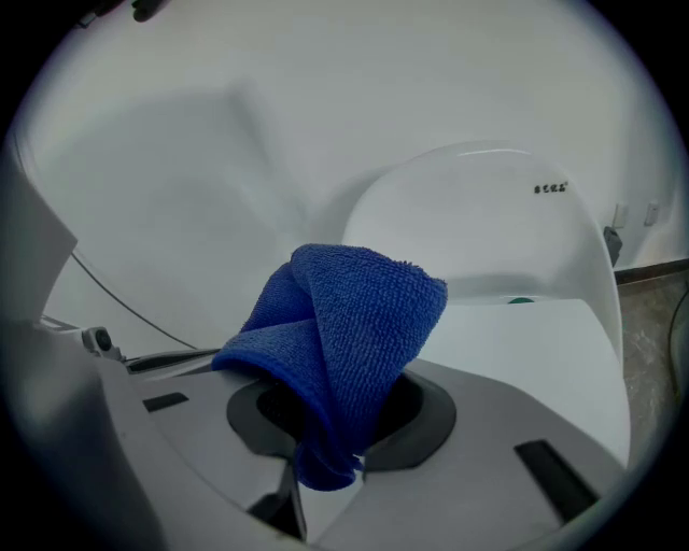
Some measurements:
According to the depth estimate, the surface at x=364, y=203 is 22.1 centimeters from the camera.
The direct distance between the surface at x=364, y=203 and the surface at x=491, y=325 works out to 22.5 centimeters.
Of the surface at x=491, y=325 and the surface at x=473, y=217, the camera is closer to the surface at x=491, y=325.
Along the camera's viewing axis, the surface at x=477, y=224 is 17.3 centimeters out.
